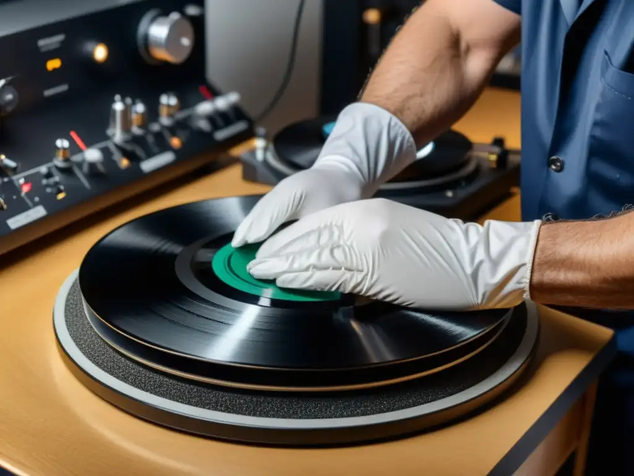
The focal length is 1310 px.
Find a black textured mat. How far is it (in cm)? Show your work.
Location: (293, 401)
Opposite edges: (78, 347), (493, 372)
Apparent span = √((493 - 78)² + (372 - 347)²) = 416 px
Actual span ≈ 27.5 cm
Depth = focal length · actual span / apparent span = 1310 · 27.5 / 416 = 86.6 cm
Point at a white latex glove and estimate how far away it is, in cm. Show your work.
Location: (402, 257)
Opposite edges: (260, 249), (531, 264)
Apparent span = √((531 - 260)² + (264 - 249)²) = 271 px
Actual span ≈ 19.8 cm
Depth = focal length · actual span / apparent span = 1310 · 19.8 / 271 = 95.7 cm
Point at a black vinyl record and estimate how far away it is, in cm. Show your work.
Location: (243, 326)
Opposite edges: (82, 272), (475, 351)
Apparent span = √((475 - 82)² + (351 - 272)²) = 401 px
Actual span ≈ 27.4 cm
Depth = focal length · actual span / apparent span = 1310 · 27.4 / 401 = 89.5 cm
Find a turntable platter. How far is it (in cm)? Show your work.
Location: (266, 341)
Opposite edges: (57, 303), (509, 383)
Apparent span = √((509 - 57)² + (383 - 303)²) = 459 px
Actual span ≈ 30.9 cm
Depth = focal length · actual span / apparent span = 1310 · 30.9 / 459 = 88.2 cm
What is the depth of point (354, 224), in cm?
95.9
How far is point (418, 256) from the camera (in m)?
0.951
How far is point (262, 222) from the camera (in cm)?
100.6
